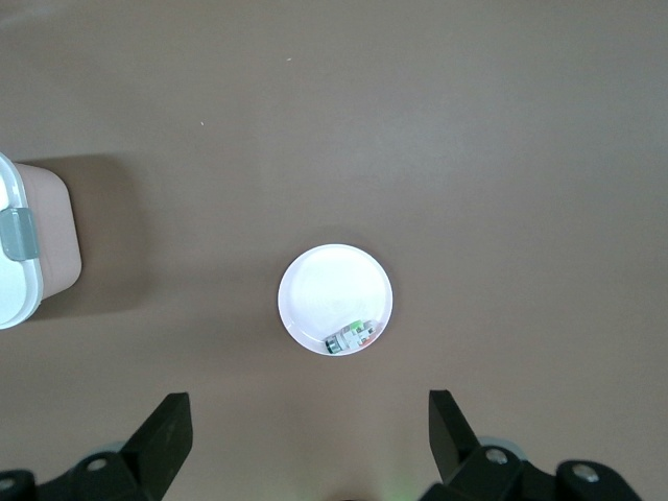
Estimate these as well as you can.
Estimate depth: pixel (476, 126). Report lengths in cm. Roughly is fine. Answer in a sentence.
The distance between the lens and pixel (476, 126) is 63 centimeters.
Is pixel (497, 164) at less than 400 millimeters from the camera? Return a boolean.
False
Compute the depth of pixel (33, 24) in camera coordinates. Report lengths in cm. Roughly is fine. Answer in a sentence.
The z-distance from the camera to pixel (33, 24) is 61 centimeters.
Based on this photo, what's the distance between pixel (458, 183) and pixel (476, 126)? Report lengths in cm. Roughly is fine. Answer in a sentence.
The vector from pixel (458, 183) to pixel (476, 126) has a length of 9 centimeters.
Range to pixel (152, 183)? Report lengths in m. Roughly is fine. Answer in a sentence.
Pixel (152, 183) is at a depth of 0.64 meters.
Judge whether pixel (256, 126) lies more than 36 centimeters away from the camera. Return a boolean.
True
